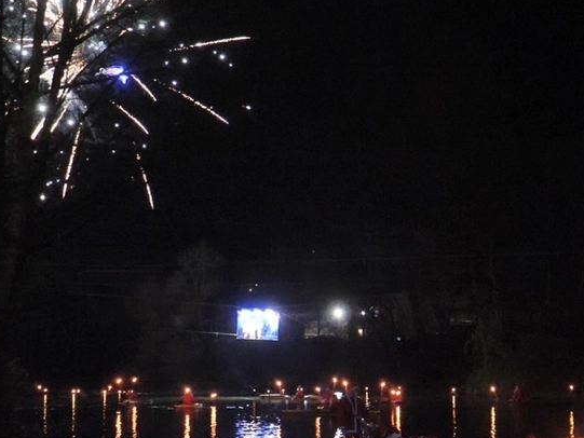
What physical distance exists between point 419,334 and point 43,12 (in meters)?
51.1

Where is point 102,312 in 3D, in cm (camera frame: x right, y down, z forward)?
(-1307, 645, 7934)

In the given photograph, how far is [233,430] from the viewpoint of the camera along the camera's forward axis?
44018 millimetres

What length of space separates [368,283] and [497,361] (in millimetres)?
15724

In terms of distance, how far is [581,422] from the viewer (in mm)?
47680

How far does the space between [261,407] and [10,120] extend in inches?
1330

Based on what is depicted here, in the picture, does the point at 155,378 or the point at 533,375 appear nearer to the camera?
the point at 533,375

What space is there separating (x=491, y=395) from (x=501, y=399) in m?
1.01

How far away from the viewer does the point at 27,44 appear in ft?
93.8

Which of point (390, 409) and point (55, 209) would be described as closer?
point (55, 209)

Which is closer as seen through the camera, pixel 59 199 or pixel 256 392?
pixel 59 199

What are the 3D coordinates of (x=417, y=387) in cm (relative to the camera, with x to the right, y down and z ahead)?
(804, 1085, 7304)

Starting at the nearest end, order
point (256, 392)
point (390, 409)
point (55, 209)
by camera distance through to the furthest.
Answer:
point (55, 209), point (390, 409), point (256, 392)

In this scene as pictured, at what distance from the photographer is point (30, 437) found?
135 ft

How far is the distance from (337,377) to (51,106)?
5252 cm

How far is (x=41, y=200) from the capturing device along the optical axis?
2948 centimetres

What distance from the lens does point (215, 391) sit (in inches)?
2869

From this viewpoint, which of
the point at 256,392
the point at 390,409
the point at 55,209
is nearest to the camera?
the point at 55,209

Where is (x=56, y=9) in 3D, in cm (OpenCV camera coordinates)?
(-577, -514, 2872)

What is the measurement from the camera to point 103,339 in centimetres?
7755

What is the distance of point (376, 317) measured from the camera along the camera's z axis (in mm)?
78719

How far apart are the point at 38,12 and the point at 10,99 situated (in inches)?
86.1

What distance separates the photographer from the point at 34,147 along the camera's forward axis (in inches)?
1123
